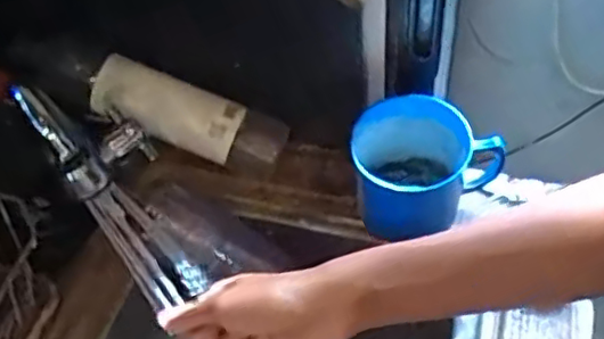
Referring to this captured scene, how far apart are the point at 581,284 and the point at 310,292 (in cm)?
19.1

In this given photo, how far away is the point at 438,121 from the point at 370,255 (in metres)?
0.236

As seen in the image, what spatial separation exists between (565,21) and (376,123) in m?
0.748

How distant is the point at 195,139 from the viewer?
0.701 m

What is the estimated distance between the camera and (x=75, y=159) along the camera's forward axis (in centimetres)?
47.5

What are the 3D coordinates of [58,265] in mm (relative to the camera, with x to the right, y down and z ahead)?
(-228, 92, 679)

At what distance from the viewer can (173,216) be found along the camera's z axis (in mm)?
690

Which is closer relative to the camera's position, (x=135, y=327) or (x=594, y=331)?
(x=594, y=331)

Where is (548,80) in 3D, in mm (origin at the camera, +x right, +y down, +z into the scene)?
(547, -198, 1481)

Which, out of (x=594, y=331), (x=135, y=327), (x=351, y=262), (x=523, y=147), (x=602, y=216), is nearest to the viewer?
(x=602, y=216)

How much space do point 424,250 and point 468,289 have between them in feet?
0.134

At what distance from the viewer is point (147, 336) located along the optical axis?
68.8 cm

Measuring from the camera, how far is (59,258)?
0.676m

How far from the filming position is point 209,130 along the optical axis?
2.277ft

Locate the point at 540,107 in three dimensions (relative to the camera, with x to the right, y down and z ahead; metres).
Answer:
(0.544, -0.141, 1.521)

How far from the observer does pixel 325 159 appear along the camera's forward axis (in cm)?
75.6

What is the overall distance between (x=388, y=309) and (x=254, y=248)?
0.246m

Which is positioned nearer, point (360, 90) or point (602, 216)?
point (602, 216)

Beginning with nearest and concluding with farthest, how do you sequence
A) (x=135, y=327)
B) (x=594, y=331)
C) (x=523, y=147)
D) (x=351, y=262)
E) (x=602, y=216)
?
(x=602, y=216), (x=351, y=262), (x=594, y=331), (x=135, y=327), (x=523, y=147)

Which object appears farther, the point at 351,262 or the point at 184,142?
the point at 184,142

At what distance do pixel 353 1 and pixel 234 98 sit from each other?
169 millimetres

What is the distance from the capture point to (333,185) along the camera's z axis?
766 millimetres

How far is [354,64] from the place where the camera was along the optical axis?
0.678 m
